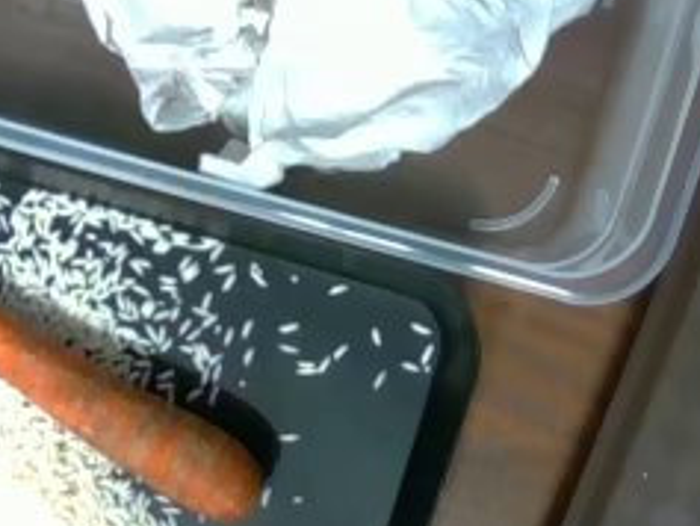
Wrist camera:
Please report the distance between the lens and the spot at <627, 104>. Tell me briefly.
Close to 30.1cm.
Can you estimate how far the spot at <258, 19> is from the spot at <335, 338>? Tell me briefly.
Approximately 10.2cm.
Can you tell how far the spot at <258, 19> is from the camera? Tell me briefly.
Close to 29.1cm.
Camera-to-spot at <335, 101> range? Tell me briefly.
Around 29.2cm.
